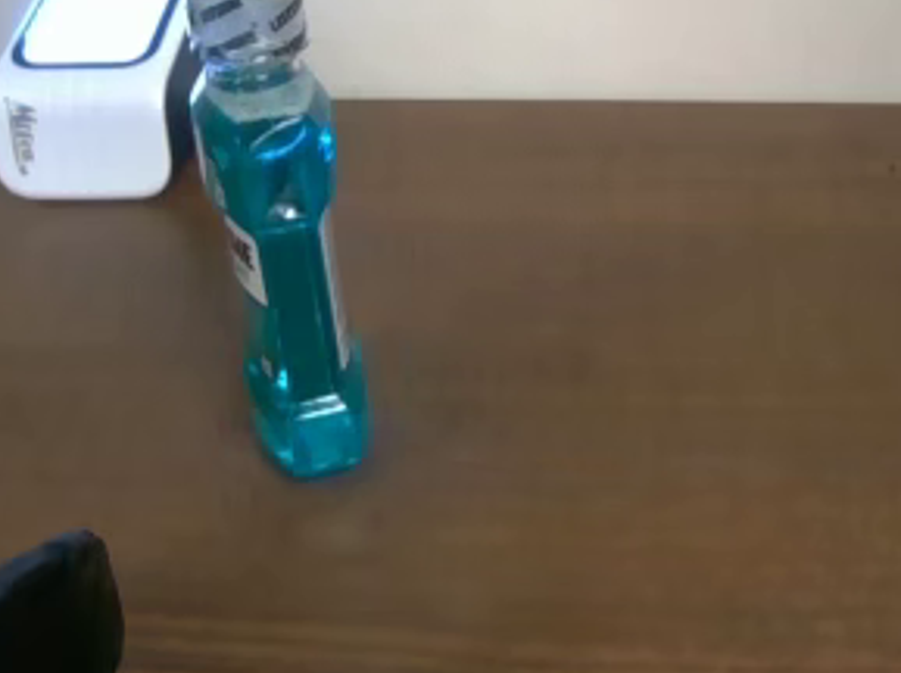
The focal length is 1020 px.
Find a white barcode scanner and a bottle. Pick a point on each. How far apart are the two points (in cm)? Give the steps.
White barcode scanner: at (95, 70), depth: about 49.7 cm
Bottle: at (260, 110), depth: about 27.8 cm
Gap in the image plane: about 16.2 cm
Depth gap = 49.7 - 27.8 = 21.9 cm
Straight-line distance = sqrt(gap in the image plane^2 + depth gap^2) = sqrt(16.2^2 + 21.9^2) = 27.2 cm
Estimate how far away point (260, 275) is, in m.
0.303
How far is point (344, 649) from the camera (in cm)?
28.4
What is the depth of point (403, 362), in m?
0.399
